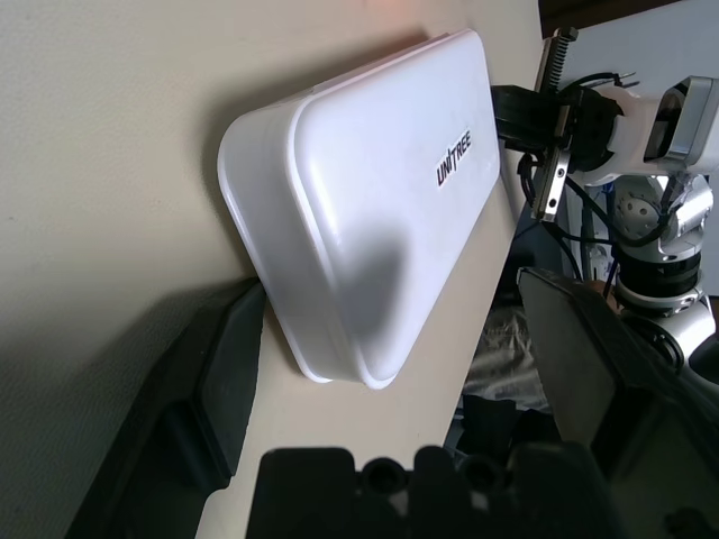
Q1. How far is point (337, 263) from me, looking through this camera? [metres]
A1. 0.113 m

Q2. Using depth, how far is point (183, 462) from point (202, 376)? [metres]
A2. 0.016 m

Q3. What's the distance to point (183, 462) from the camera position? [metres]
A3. 0.080 m

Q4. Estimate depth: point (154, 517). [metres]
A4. 0.069 m

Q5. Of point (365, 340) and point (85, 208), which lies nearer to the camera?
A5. Point (85, 208)

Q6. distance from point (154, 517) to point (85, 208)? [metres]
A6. 0.063 m

